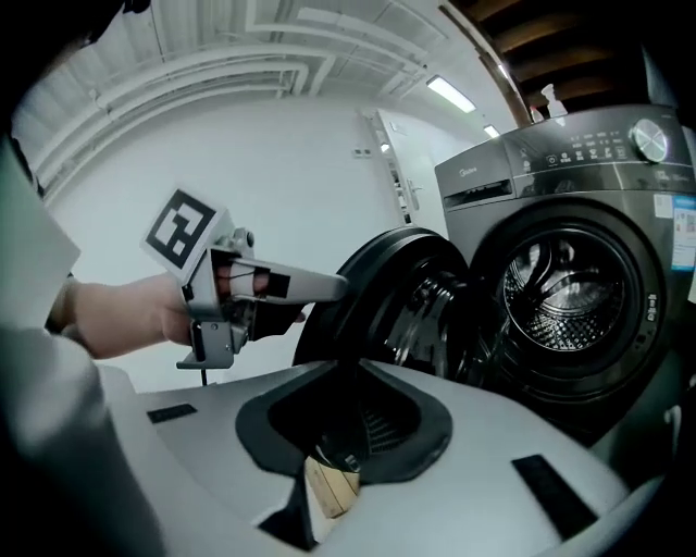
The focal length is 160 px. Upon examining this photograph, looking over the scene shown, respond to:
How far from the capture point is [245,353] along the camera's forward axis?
102.0cm

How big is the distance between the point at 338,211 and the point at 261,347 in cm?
122.8

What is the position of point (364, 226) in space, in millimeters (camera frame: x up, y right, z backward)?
(488, 134, -1432)

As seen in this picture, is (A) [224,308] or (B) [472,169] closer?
(A) [224,308]

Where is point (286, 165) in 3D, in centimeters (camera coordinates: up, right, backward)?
(90.5, -49.7, -109.1)

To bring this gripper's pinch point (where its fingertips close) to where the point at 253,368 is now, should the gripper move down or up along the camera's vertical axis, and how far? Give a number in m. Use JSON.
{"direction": "down", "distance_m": 0.603}

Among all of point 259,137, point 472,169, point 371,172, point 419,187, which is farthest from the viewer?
point 419,187

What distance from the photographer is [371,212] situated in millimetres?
1446

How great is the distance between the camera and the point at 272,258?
1146mm

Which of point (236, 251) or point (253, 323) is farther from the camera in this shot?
point (253, 323)

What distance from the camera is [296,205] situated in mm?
1168

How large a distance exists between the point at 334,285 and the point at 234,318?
105mm

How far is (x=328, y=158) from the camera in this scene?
121.9 cm

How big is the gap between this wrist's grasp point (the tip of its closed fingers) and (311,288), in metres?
0.066

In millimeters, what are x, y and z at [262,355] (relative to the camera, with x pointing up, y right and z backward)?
(-550, -647, -1077)

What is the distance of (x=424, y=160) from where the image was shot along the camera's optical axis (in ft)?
5.410

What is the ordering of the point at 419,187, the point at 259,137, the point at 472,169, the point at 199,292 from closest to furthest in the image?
the point at 199,292 → the point at 472,169 → the point at 259,137 → the point at 419,187

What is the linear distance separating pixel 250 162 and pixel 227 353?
1.440m

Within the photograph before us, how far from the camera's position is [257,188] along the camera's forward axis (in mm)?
1034

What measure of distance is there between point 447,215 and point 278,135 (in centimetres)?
145.6

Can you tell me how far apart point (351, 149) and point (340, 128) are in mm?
241

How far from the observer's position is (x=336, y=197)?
4.239ft

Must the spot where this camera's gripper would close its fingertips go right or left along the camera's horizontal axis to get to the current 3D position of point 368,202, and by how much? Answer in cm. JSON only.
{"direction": "right", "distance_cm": 17.4}

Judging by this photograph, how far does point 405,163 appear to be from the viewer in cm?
144.4

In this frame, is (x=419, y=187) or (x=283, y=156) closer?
(x=283, y=156)

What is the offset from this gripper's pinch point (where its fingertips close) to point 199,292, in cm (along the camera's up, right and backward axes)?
(4.5, -10.7, 0.8)

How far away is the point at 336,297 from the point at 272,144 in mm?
1529
